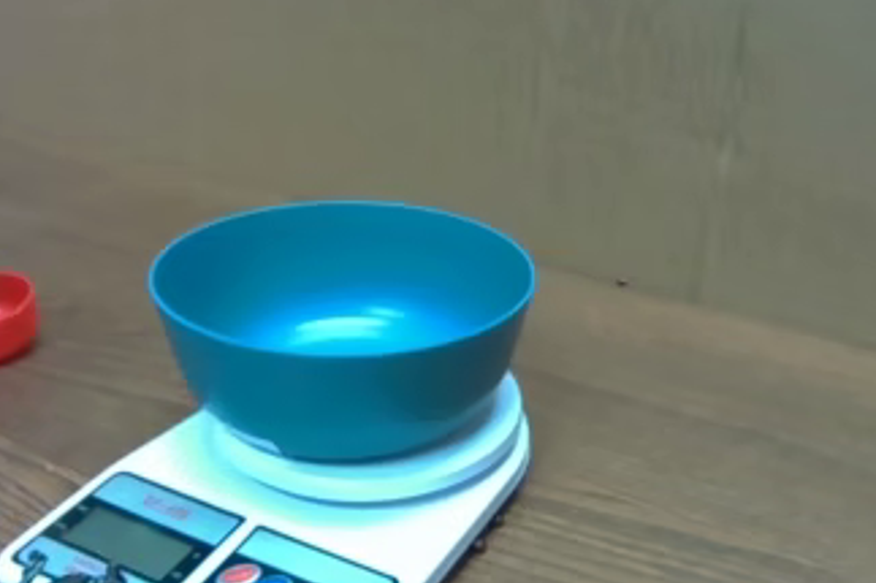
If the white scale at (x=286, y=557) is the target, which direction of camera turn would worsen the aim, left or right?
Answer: Right.
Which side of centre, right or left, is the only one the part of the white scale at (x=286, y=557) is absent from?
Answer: Right.
